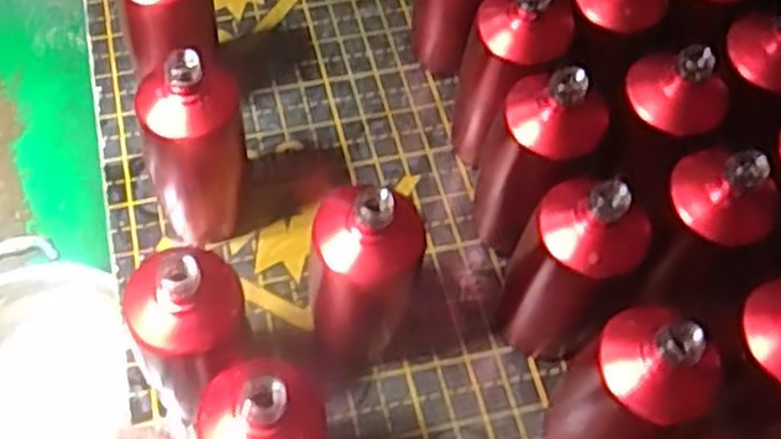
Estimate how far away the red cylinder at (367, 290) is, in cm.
66.2
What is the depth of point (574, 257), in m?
0.64
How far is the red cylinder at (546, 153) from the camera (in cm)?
72.3
